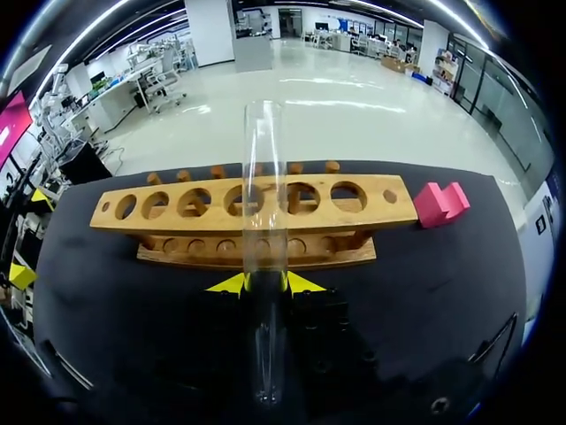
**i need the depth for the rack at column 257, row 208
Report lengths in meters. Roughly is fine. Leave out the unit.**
0.1

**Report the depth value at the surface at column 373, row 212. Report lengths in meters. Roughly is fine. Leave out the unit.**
0.1

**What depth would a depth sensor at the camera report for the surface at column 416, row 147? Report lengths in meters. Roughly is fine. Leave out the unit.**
1.5

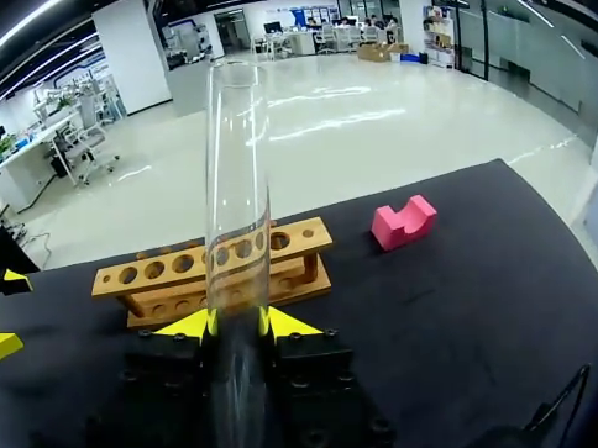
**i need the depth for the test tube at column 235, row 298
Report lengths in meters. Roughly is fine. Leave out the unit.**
0.1

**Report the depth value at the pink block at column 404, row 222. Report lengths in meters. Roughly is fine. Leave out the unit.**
0.3

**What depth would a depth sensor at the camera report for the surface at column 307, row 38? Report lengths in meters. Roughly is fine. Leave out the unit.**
5.2

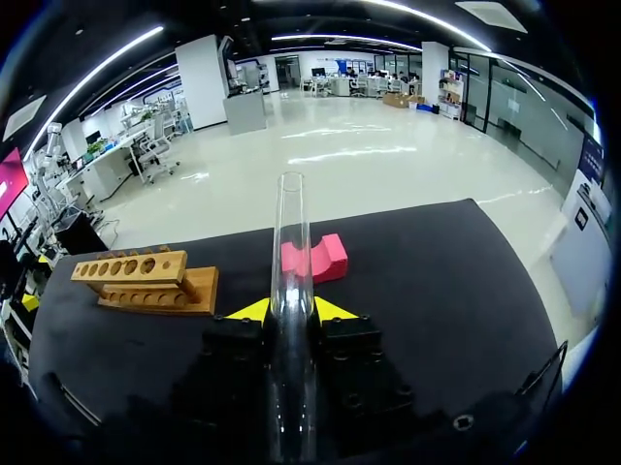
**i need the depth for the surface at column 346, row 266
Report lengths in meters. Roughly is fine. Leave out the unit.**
0.2

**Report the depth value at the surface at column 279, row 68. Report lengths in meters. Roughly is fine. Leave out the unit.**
5.0

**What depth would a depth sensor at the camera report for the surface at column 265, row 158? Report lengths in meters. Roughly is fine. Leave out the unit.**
2.4

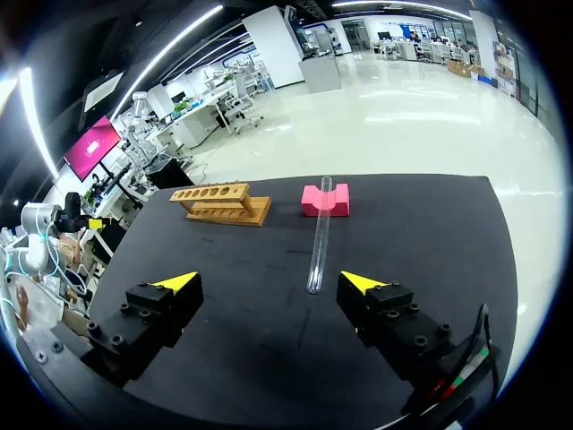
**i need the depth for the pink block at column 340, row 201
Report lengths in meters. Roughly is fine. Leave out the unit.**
0.3

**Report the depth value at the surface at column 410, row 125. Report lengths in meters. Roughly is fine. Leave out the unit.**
1.6

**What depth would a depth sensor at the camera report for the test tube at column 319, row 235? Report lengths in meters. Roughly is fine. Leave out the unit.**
0.3

